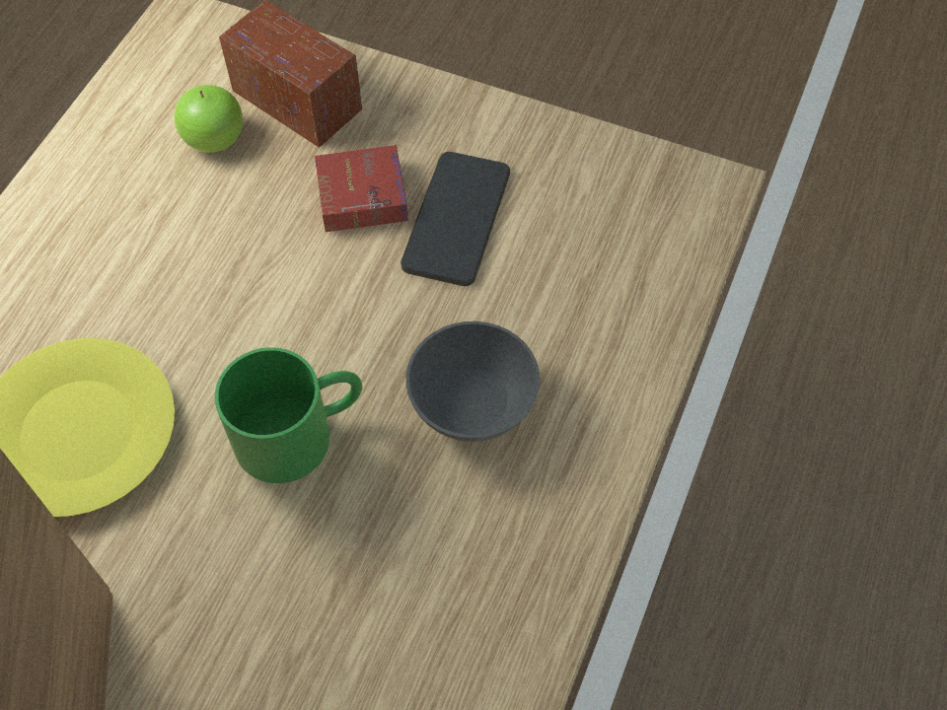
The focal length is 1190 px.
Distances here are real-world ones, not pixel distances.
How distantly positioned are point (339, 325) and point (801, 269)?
1286 mm

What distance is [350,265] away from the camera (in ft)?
3.74

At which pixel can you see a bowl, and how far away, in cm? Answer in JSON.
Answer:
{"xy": [473, 381], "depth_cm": 107.0}

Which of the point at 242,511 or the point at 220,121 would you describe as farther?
the point at 220,121

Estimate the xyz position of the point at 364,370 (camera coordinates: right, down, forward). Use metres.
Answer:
(-0.099, 0.014, 1.081)

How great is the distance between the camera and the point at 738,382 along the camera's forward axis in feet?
6.70

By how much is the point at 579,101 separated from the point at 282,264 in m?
1.36

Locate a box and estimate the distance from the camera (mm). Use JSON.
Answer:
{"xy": [361, 188], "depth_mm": 1153}

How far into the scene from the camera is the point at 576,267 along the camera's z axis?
1.14m

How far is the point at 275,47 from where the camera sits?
1.18m

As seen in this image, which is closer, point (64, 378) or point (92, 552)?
point (92, 552)

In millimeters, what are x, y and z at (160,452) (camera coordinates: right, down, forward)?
(-269, 84, 1022)

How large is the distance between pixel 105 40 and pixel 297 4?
404 millimetres

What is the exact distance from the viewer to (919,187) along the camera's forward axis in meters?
2.26

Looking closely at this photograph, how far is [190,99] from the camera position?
1.17 m

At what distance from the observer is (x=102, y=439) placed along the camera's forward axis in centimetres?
104.1

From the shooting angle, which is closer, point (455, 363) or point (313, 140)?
point (455, 363)

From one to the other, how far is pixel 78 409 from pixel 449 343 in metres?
0.34

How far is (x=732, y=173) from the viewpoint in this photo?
119.7 centimetres
